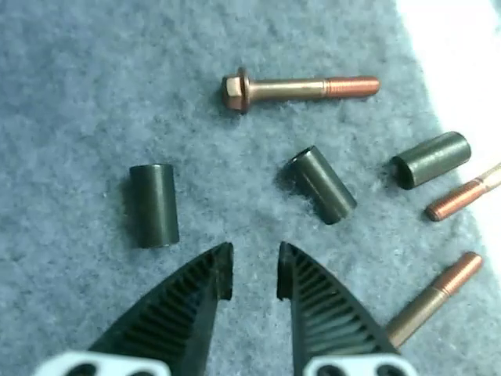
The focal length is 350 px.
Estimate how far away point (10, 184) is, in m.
0.147
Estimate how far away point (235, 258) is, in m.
0.162
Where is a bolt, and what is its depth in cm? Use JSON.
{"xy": [301, 88], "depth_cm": 15.8}
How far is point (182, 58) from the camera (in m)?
0.159
